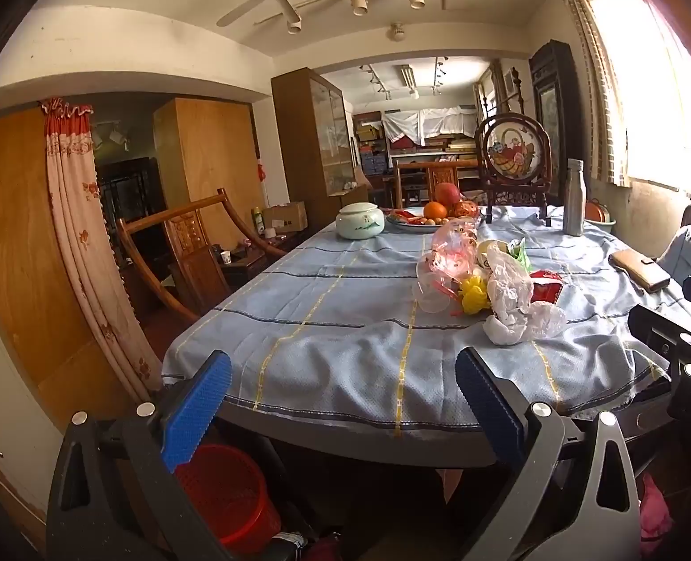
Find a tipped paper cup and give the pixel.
Tipped paper cup not found.
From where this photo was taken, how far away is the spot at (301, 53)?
206.8 cm.
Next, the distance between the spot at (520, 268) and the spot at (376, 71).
404.7 cm.
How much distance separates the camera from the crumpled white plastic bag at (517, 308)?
26.7 cm.
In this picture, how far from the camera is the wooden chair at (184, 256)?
85.8 cm.
